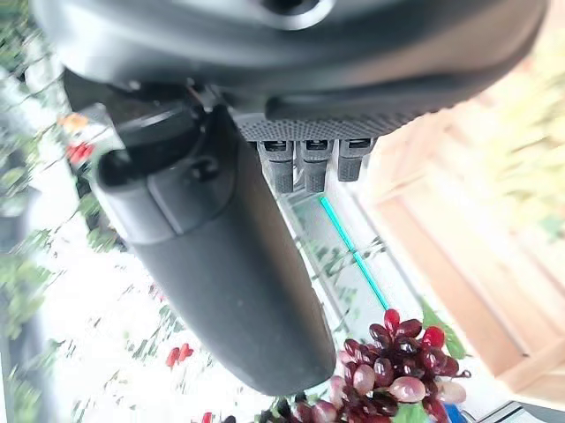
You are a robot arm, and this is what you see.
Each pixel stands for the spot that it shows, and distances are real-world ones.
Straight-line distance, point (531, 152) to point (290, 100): 37.7 cm.
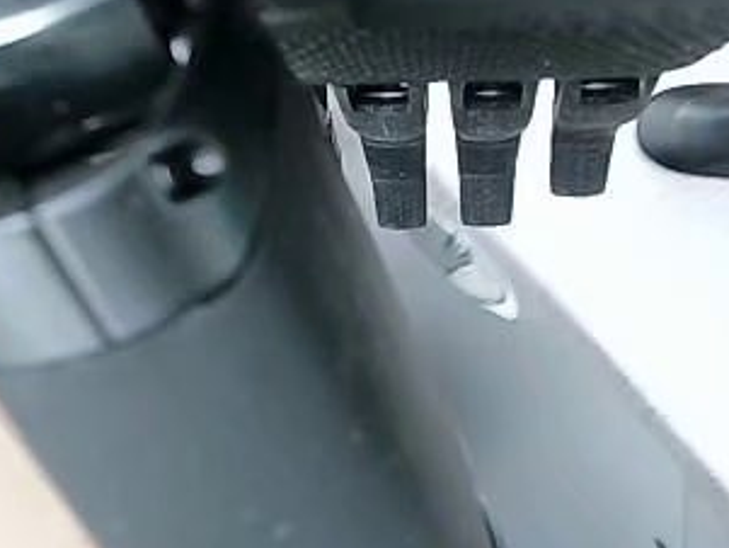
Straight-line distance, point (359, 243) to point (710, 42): 4.0 cm.
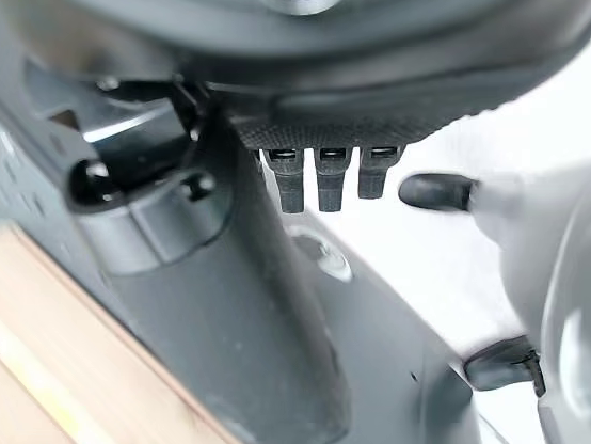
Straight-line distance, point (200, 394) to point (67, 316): 26.5 cm.
